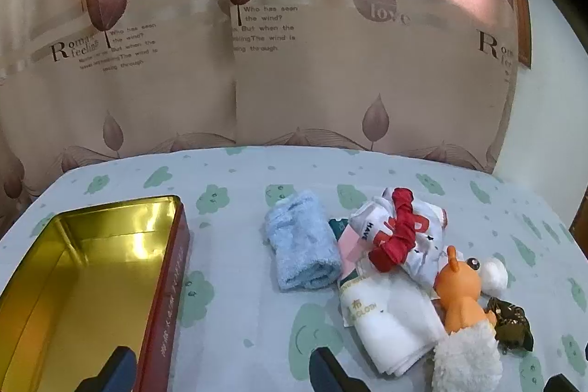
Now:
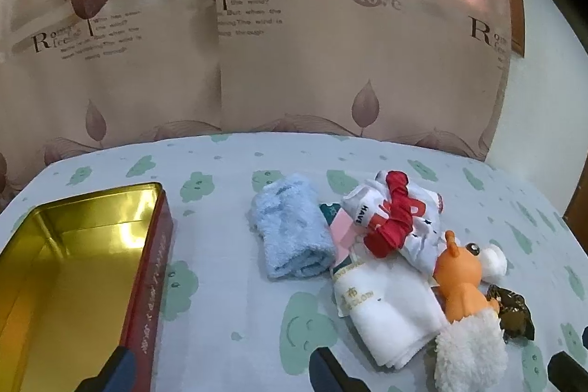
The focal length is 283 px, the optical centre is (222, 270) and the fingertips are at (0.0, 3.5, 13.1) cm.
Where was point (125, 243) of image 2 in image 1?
[143, 252]
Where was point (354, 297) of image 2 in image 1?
[358, 309]
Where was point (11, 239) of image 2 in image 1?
[33, 244]
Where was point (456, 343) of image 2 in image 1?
[452, 353]
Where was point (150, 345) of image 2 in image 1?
[168, 349]
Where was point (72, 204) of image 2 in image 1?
[92, 213]
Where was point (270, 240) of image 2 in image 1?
[282, 254]
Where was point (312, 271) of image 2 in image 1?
[321, 283]
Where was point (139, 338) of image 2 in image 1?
[159, 343]
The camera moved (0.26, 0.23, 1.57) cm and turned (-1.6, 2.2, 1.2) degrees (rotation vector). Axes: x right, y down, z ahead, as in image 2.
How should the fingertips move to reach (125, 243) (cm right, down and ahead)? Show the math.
Same point in image 1: (143, 252)
Lens distortion: small
Without the rotation = (143, 252) rotated by (1.6, -2.2, -1.2) degrees = (131, 246)
Disparity in x = 131 - 125 = 6 px, too small to triangulate
Estimated depth ~ 29.3 cm
Right of the camera ~ -10.5 cm
Down from the camera ~ -3.0 cm
From the fingertips = (right, down, depth) - fingertips = (-10.5, -3.0, 29.3) - (0.0, 3.5, 13.1) = (-10.5, -6.5, 16.2) cm
Between the fingers? no
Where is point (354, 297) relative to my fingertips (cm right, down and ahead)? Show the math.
Same point in image 1: (358, 309)
Lens distortion: too large to triangulate
Estimated depth ~ 18.1 cm
Right of the camera ~ 9.2 cm
Down from the camera ~ 1.9 cm
From the fingertips = (right, down, depth) - fingertips = (9.2, 1.9, 18.1) - (0.0, 3.5, 13.1) = (9.2, -1.6, 5.0) cm
Between the fingers? no
